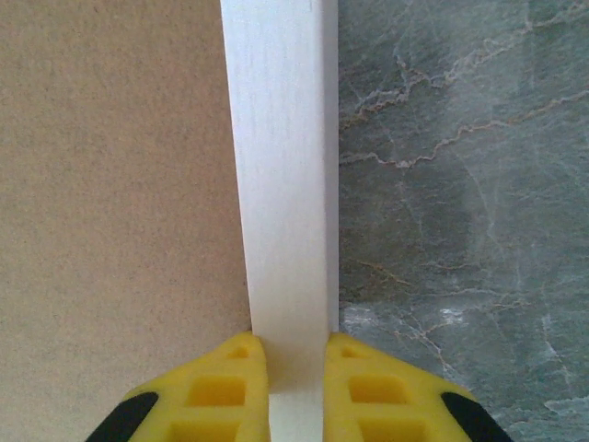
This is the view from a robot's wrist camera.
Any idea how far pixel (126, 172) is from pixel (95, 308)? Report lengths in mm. roughly 54 millimeters
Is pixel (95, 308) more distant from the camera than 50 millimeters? yes
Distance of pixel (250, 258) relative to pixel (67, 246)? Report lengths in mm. roughly 75 millimeters
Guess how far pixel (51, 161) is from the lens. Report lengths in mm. roughly 110 millimeters
